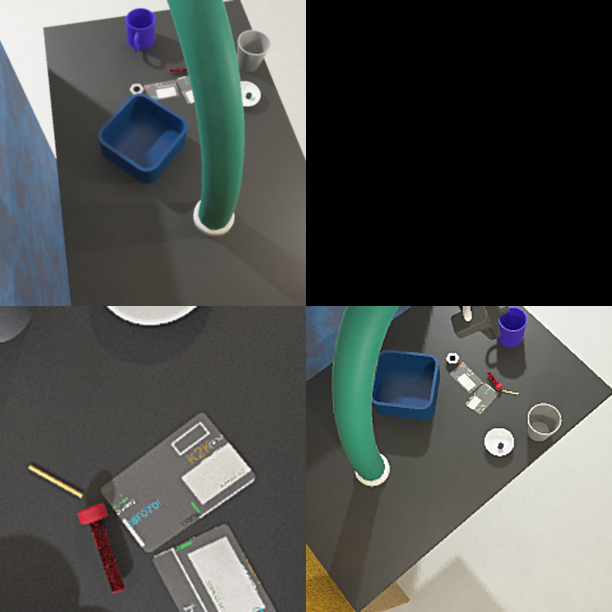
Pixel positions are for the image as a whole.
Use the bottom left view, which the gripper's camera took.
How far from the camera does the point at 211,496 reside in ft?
1.300

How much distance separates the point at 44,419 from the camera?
41.0 cm

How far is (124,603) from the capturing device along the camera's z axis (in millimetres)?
407

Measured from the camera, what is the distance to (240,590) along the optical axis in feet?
1.300

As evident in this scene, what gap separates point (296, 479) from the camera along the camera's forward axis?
0.390 m
